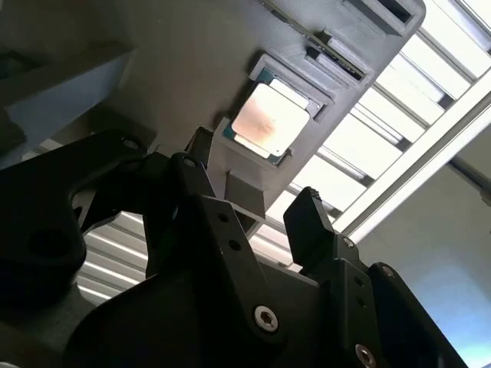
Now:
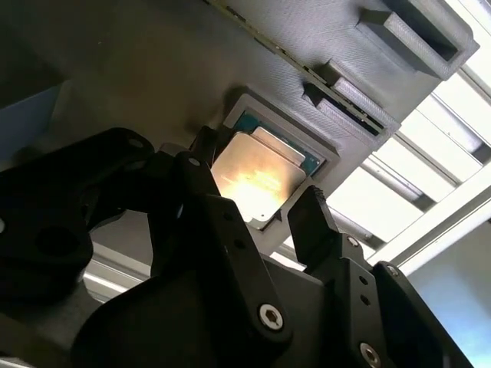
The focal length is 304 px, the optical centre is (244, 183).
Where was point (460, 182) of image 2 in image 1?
[429, 125]
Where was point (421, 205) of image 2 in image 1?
[401, 147]
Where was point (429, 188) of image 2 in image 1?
[406, 132]
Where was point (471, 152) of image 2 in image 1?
[437, 102]
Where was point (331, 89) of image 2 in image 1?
[326, 44]
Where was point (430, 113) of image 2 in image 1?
[402, 69]
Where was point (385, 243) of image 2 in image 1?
[374, 180]
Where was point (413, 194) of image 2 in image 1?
[395, 140]
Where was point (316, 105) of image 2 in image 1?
[315, 59]
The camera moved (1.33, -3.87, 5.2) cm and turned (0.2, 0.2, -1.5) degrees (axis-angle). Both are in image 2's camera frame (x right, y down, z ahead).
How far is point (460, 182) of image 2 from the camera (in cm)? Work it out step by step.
In image 1: (429, 125)
Lens distortion: small
Without the rotation = (429, 125) rotated by (-0.2, -0.2, 1.5) degrees = (429, 131)
Disparity in y = 131 - 182 = -51 px
Pixels from centre = 131 - 183 = -52 px
Depth = (focal length × move down - pixels from centre × move ahead) / disparity = (304 × (-3.87) - (-52) × 5.2) / (-51) = (-1176.48 - (-270.4)) / (-51) = -906.08 / (-51) = 17.8 cm
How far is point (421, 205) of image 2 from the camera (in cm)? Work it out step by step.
In image 1: (401, 147)
Lens distortion: small
Without the rotation = (401, 147) rotated by (-0.2, -0.2, 1.5) degrees = (400, 152)
Disparity in y = 152 - 205 = -53 px
Pixels from centre = 152 - 183 = -31 px
Depth = (focal length × move down - pixels from centre × move ahead) / disparity = (304 × (-3.87) - (-31) × 5.2) / (-53) = (-1176.48 - (-161.2)) / (-53) = -1015.28 / (-53) = 19.2 cm
